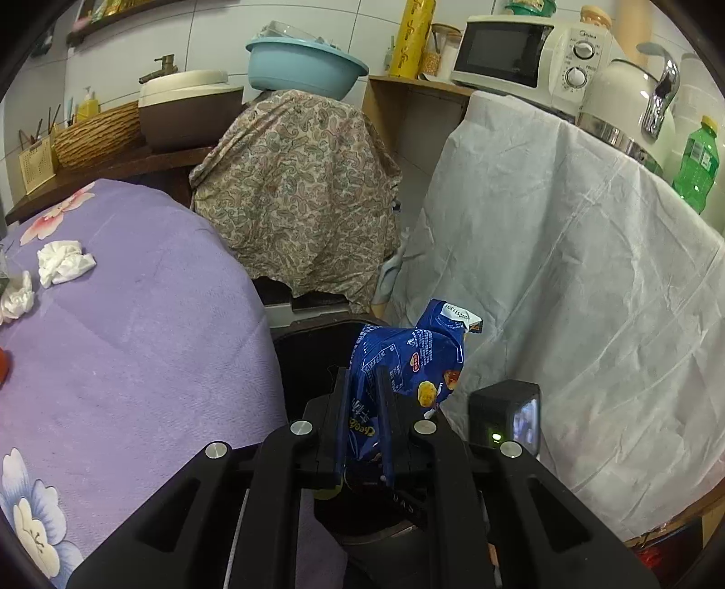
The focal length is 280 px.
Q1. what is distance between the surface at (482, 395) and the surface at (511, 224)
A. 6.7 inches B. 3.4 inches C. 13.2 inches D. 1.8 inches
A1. C.

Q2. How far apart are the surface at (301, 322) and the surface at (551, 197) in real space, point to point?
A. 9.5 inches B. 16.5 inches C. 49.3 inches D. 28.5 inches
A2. B.

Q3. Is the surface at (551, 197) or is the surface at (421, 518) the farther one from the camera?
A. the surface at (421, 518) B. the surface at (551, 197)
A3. B.

